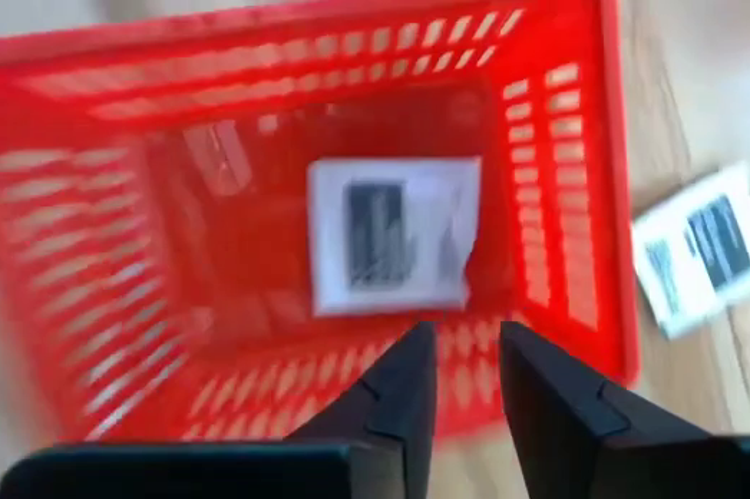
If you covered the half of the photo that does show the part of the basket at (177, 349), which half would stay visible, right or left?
right
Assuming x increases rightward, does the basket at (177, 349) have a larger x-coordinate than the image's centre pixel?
no
